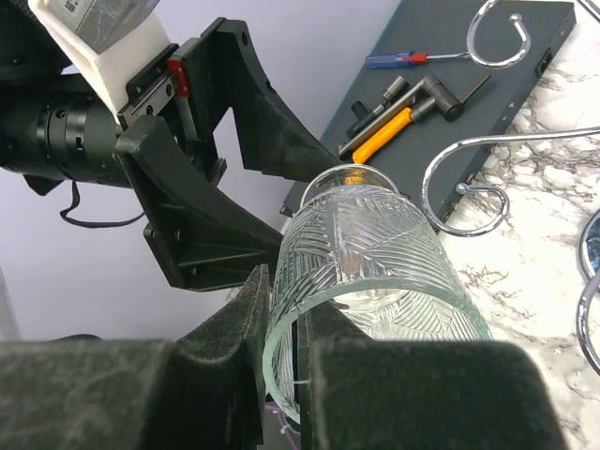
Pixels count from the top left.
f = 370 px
<question>Estimate the camera's range to the spot at pixel (136, 308).
(A) 69.8 cm
(B) 37.4 cm</question>
<answer>(A)</answer>
<question>Which has the lower depth value, the spot at pixel (393, 19) or the spot at pixel (491, 203)?
(A) the spot at pixel (491, 203)
(B) the spot at pixel (393, 19)</question>
<answer>(A)</answer>
<question>Is the separation between the spot at pixel (446, 138) and the camera under 30 cm?
(A) No
(B) Yes</question>
<answer>(A)</answer>
<question>Figure out whether the spot at pixel (357, 174) or the spot at pixel (562, 156) is nearer the camera.
(A) the spot at pixel (562, 156)
(B) the spot at pixel (357, 174)</question>
<answer>(B)</answer>
<question>please estimate depth for the spot at pixel (149, 24)
(A) 59.8 cm
(B) 112.7 cm
(C) 16.8 cm
(D) 31.7 cm</question>
<answer>(C)</answer>
<question>How far apart, point to point, are the spot at pixel (446, 138) and the spot at pixel (562, 156)?
(A) 23.5 cm
(B) 14.6 cm</question>
<answer>(B)</answer>
